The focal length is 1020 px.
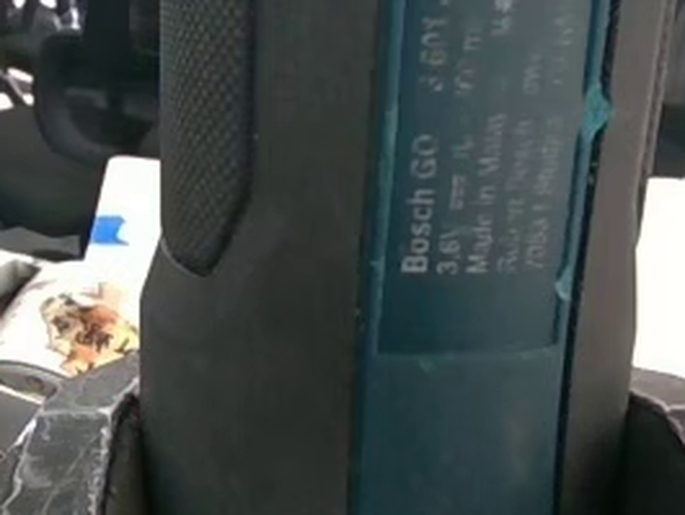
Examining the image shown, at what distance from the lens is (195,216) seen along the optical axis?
0.07 metres

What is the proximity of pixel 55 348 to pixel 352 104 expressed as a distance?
0.642 ft

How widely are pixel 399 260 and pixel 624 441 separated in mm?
27

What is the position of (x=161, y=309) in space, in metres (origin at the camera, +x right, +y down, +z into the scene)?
(-0.013, 0.004, 0.071)

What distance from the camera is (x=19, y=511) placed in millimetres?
66

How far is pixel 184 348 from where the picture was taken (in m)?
0.07

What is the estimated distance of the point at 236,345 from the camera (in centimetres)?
6.7

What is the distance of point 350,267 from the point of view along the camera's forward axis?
6.3cm

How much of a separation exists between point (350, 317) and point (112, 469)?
2.2 centimetres

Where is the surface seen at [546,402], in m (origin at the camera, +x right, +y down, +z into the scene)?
(0.014, 0.010, 0.068)

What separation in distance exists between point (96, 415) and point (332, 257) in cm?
2.7

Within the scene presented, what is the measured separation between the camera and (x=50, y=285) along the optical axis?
0.839 ft

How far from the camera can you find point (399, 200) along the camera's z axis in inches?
2.41

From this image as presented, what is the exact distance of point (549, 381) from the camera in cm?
6.8

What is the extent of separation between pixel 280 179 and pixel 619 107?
2.2 cm

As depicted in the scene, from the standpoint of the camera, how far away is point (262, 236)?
0.209 ft

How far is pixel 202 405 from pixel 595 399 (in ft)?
0.09

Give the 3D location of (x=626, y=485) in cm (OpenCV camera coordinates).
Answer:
(2.2, 1.7, 7.7)
